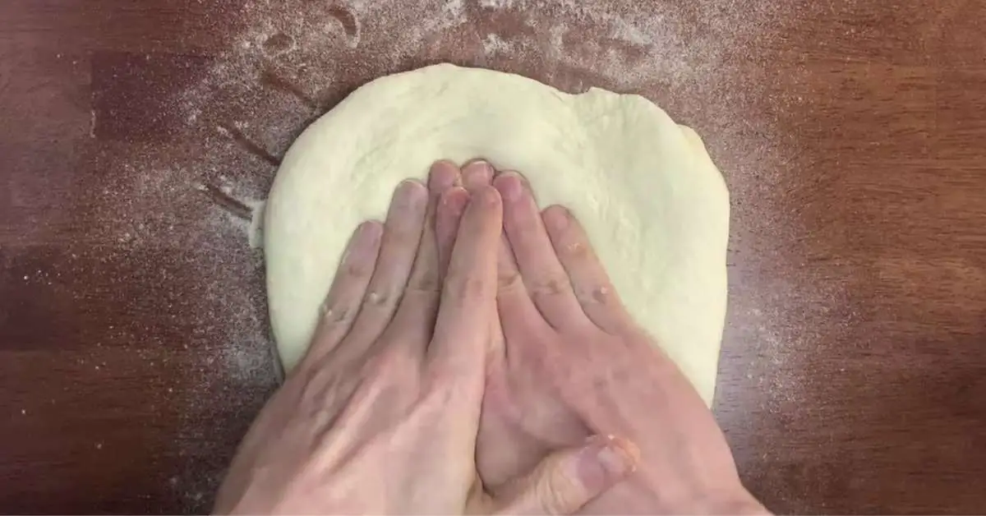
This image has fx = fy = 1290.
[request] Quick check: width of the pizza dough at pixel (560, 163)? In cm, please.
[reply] It measures about 19.5 cm.
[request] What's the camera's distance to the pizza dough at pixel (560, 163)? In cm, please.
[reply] Approximately 56.9 cm.
